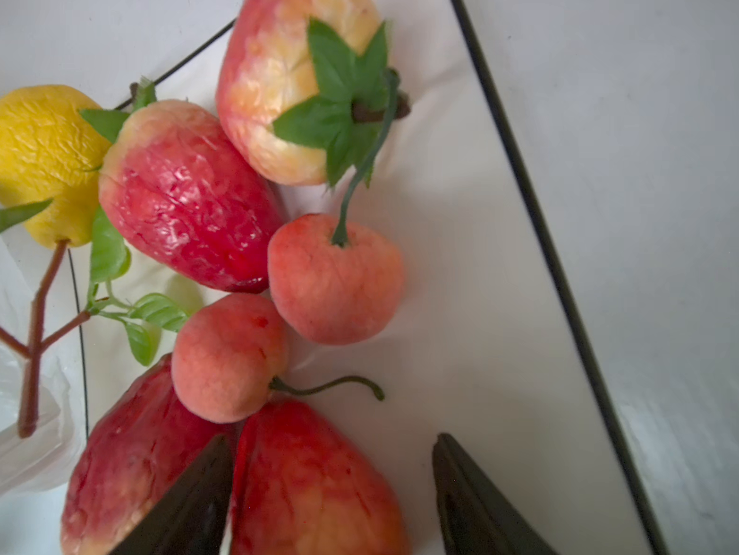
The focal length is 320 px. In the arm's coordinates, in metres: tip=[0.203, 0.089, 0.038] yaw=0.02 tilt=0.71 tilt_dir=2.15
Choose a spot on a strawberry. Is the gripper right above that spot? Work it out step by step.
Strawberry: pixel (310, 501)
Spot straight below the gripper: (331, 446)
Error right in the image ≈ -0.001 m
Error up in the image ≈ -0.009 m
Image right, in the arm's axes = (cos(yaw), sin(yaw)) = (cos(0.02), sin(0.02)) = (1.000, 0.020)
Image up, in the arm's axes = (-sin(yaw), cos(yaw)) = (-0.020, 1.000)
Move = error right × image right + error up × image up = -0.001 × (1.000, 0.020) + (-0.009) × (-0.020, 1.000) = (-0.001, -0.009) m
Goal = tip + move = (0.203, 0.089) + (-0.001, -0.009) = (0.202, 0.080) m
Distance to move = √((-0.001)² + (-0.009)²) = 0.009 m
Lined up (within 0.02 m)? 0.009 < 0.02, so yes
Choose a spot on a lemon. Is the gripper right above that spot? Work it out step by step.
Lemon: pixel (35, 152)
Spot straight below the gripper: (331, 446)
Error right in the image ≈ -0.112 m
Error up in the image ≈ 0.096 m
Image right, in the arm's axes = (cos(yaw), sin(yaw)) = (cos(0.02), sin(0.02)) = (1.000, 0.020)
Image up, in the arm's axes = (-sin(yaw), cos(yaw)) = (-0.020, 1.000)
Move = error right × image right + error up × image up = -0.112 × (1.000, 0.020) + 0.096 × (-0.020, 1.000) = (-0.114, 0.094) m
Goal = tip + move = (0.203, 0.089) + (-0.114, 0.094) = (0.089, 0.183) m
Distance to move = √((-0.114)² + 0.094²) = 0.148 m
Lined up (within 0.02 m)? 0.148 ≥ 0.02, so no
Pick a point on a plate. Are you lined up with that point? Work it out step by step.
Plate: pixel (481, 299)
Spot straight below the gripper: (331, 446)
Error right in the image ≈ 0.045 m
Error up in the image ≈ 0.042 m
Image right, in the arm's axes = (cos(yaw), sin(yaw)) = (cos(0.02), sin(0.02)) = (1.000, 0.020)
Image up, in the arm's axes = (-sin(yaw), cos(yaw)) = (-0.020, 1.000)
Move = error right × image right + error up × image up = 0.045 × (1.000, 0.020) + 0.042 × (-0.020, 1.000) = (0.044, 0.043) m
Goal = tip + move = (0.203, 0.089) + (0.044, 0.043) = (0.247, 0.132) m
Distance to move = √(0.044² + 0.043²) = 0.062 m
Lined up (within 0.02 m)? 0.062 ≥ 0.02, so no
